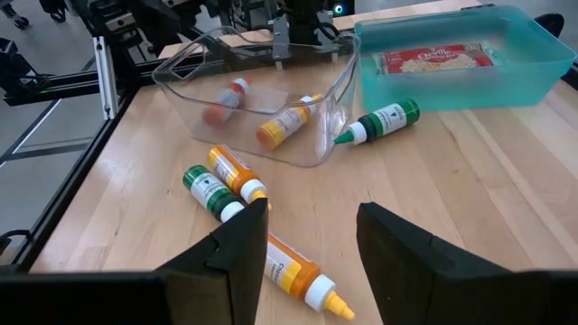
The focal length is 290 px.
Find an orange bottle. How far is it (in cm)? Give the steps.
Position in the image: (293, 272)
Edge pixels: (296, 298), (317, 266)
Apparent span = √((317 − 296)² + (298 − 266)²) = 38 px
True span ≈ 3.2 cm
Distance = focal length × true span / apparent span = 290 × 3.2 / 38 = 24.4 cm
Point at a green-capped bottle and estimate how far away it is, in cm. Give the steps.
Position in the image: (211, 193)
Edge pixels: (201, 203), (221, 182)
Apparent span = √((221 − 201)² + (203 − 182)²) = 29 px
True span ≈ 3.3 cm
Distance = focal length × true span / apparent span = 290 × 3.3 / 29 = 33.0 cm
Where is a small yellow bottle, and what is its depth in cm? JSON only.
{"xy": [277, 129], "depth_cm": 34.6}
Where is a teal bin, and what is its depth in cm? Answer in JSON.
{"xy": [486, 88], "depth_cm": 38.3}
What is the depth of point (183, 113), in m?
0.406
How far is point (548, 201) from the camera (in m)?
0.297
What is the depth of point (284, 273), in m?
0.255
